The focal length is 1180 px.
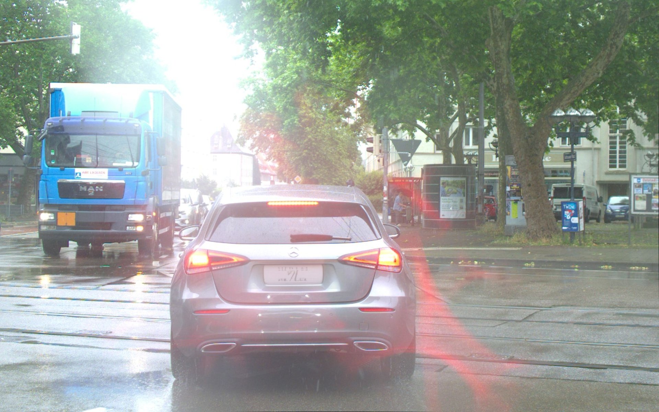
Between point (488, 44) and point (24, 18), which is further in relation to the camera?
point (24, 18)

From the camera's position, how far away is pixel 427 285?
7.88 metres

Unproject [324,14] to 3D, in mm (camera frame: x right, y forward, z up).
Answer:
(-97, 36430, 5760)

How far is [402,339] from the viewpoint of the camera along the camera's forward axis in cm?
782

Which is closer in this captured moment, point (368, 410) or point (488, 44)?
point (368, 410)

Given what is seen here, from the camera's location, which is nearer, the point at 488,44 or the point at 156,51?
the point at 488,44

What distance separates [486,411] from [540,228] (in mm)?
28418

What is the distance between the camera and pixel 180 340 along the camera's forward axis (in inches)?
308

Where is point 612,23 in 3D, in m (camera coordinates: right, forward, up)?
(10.64, 43.91, 6.60)

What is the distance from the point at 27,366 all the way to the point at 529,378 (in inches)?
157

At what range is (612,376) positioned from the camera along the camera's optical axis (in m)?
9.07

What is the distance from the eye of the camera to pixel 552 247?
31.6m

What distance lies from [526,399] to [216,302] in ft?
7.23

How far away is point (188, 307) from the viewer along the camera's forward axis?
25.7 feet

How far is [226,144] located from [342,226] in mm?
961

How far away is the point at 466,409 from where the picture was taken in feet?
25.4

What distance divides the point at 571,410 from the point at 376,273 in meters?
1.57

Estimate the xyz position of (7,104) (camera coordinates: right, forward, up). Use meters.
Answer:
(-18.48, 67.92, 5.59)

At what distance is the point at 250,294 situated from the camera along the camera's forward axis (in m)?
7.87

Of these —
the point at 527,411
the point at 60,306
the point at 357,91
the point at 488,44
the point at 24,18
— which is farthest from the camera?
the point at 24,18

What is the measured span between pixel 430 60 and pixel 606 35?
10.2m

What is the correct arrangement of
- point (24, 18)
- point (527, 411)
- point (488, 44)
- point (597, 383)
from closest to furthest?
point (527, 411), point (597, 383), point (488, 44), point (24, 18)

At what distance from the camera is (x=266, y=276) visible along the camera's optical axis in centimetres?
790
